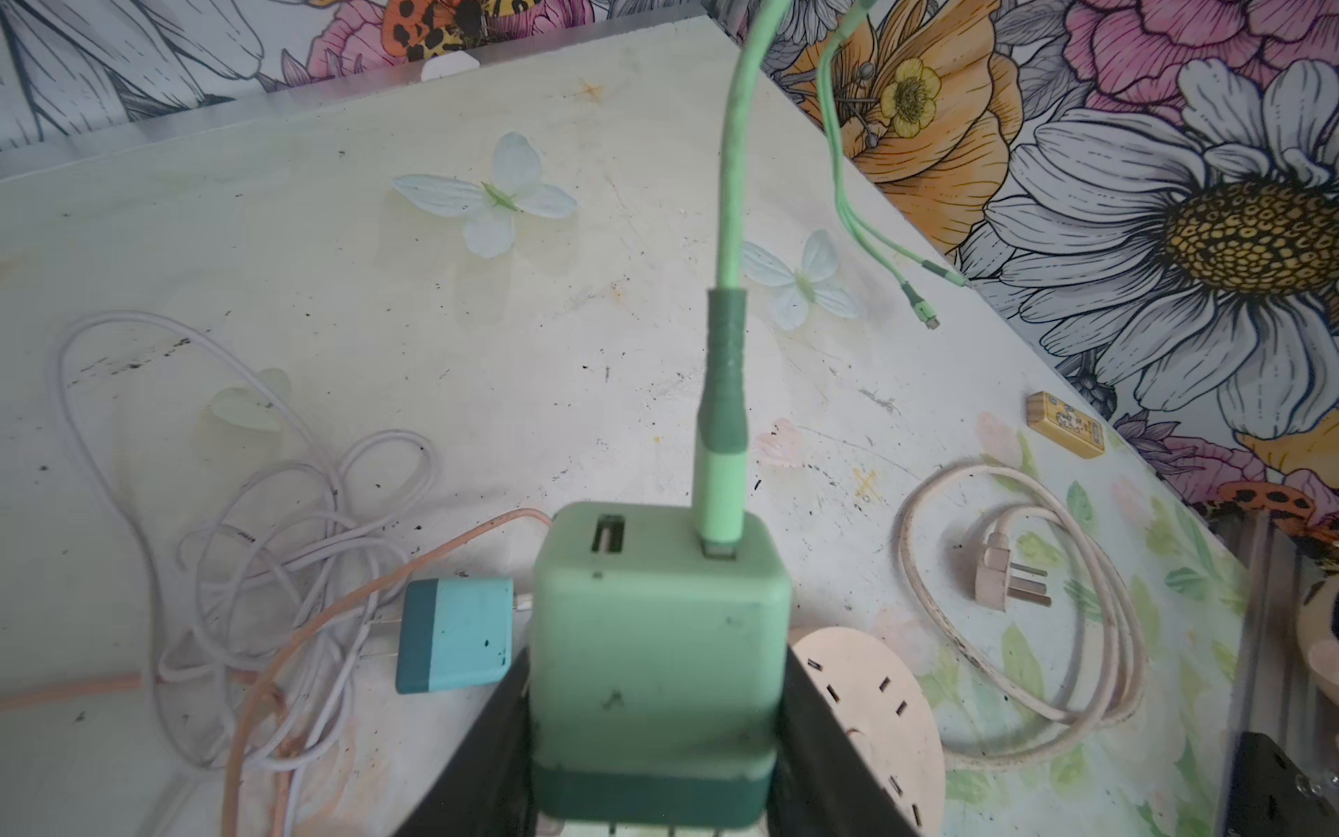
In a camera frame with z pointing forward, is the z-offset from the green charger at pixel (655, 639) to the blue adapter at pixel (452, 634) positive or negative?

positive

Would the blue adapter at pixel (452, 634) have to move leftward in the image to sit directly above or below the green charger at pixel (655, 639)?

no

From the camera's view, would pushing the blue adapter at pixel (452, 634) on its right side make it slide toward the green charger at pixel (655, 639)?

no

